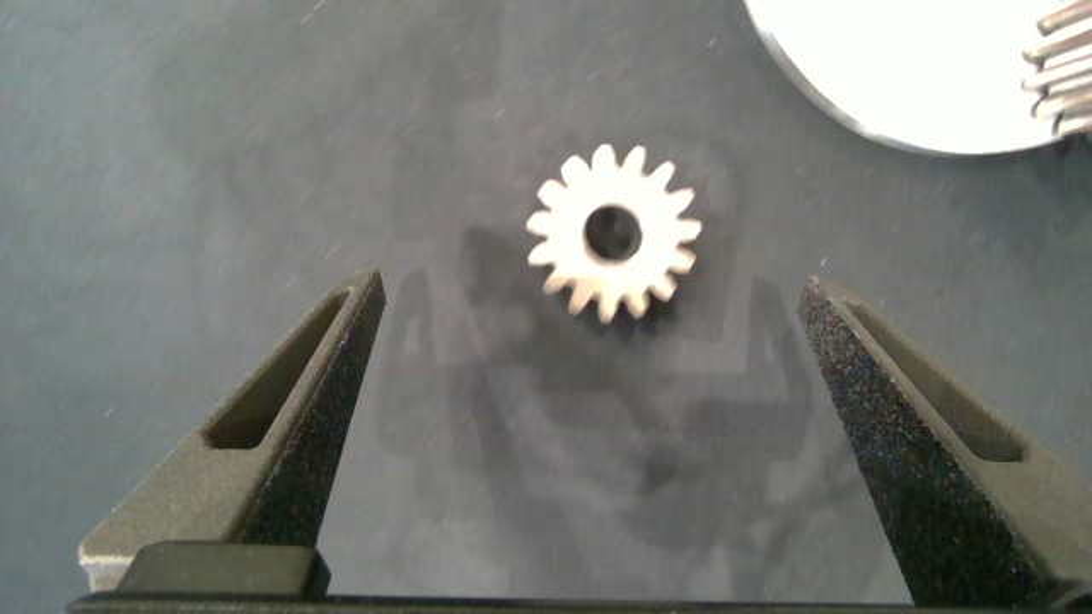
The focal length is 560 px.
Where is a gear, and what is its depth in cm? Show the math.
Location: (616, 263)
Endpoints: (542, 185), (673, 272)
Apparent size = √((673 - 542)² + (272 - 185)²) = 157 px
Actual size ≈ 3.9 cm
Distance = focal length · actual size / apparent size = 560 · 3.9 / 157 = 13.9 cm
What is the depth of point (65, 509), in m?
0.174
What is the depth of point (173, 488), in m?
0.070
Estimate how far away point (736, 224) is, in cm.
16.1
